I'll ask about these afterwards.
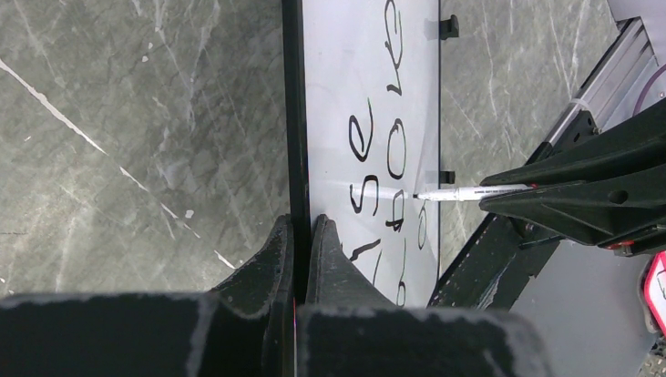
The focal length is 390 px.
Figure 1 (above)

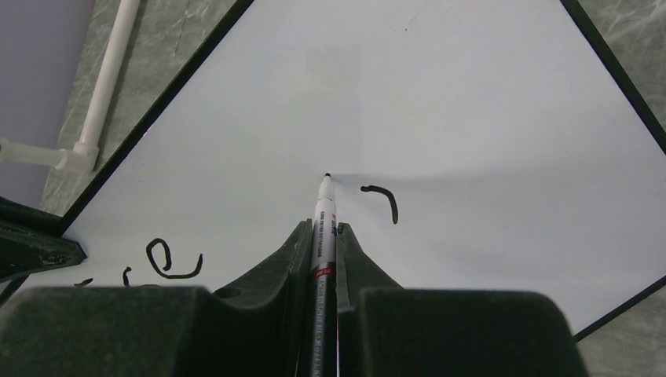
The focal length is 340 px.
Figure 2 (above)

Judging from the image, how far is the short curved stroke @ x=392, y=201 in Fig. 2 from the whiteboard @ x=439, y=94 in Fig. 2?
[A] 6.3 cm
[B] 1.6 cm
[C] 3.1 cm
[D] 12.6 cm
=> [A]
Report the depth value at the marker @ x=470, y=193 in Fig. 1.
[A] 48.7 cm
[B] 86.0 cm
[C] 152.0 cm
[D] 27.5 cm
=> [D]
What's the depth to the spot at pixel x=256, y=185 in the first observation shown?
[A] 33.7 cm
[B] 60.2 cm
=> [A]
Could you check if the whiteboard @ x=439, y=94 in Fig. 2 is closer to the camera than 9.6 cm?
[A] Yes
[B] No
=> [B]
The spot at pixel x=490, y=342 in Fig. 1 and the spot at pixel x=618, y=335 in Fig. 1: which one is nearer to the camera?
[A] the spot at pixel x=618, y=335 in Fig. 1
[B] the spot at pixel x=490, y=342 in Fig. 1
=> [B]
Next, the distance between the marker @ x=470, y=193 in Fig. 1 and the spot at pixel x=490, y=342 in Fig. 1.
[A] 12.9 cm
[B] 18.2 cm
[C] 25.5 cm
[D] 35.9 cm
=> [C]
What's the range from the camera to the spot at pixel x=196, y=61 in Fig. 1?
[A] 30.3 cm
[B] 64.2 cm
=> [A]
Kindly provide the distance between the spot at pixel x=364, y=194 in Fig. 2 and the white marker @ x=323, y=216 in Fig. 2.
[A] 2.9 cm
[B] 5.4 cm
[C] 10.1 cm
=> [B]
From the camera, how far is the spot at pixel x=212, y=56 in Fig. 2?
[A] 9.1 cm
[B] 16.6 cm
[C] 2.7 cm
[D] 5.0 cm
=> [B]
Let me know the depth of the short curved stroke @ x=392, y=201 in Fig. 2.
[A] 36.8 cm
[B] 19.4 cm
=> [B]
